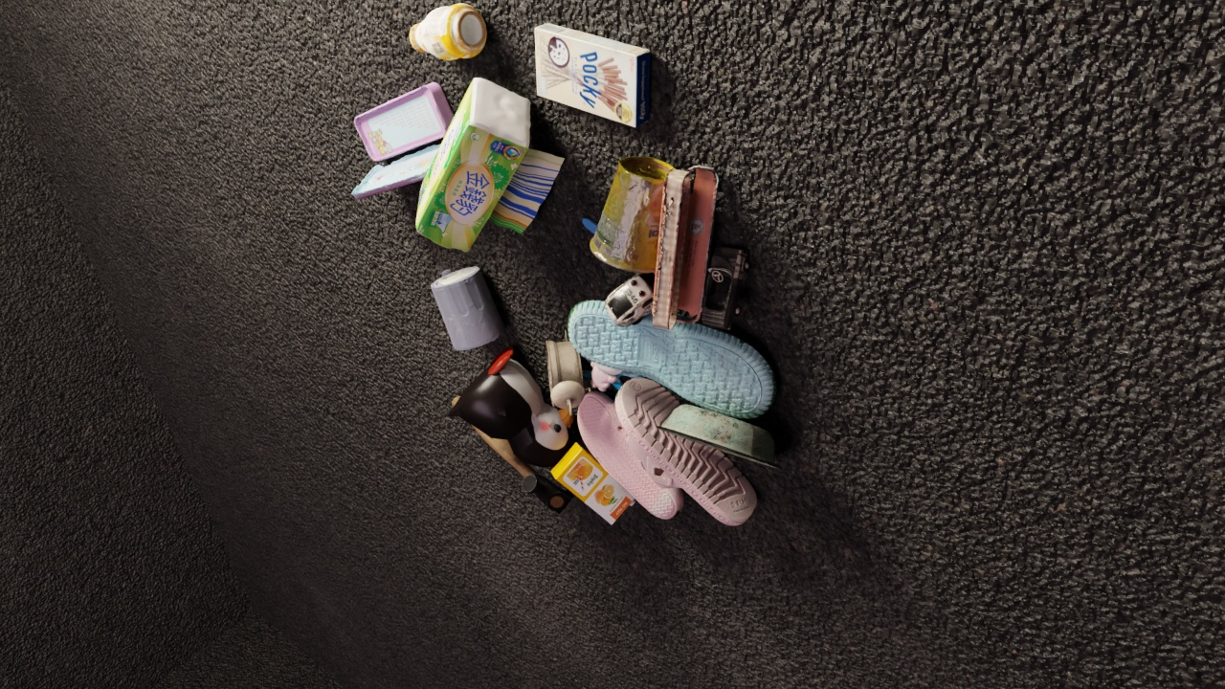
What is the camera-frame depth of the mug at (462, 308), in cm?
134.4
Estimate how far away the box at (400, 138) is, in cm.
125.2
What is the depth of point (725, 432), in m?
1.05
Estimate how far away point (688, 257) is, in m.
0.94
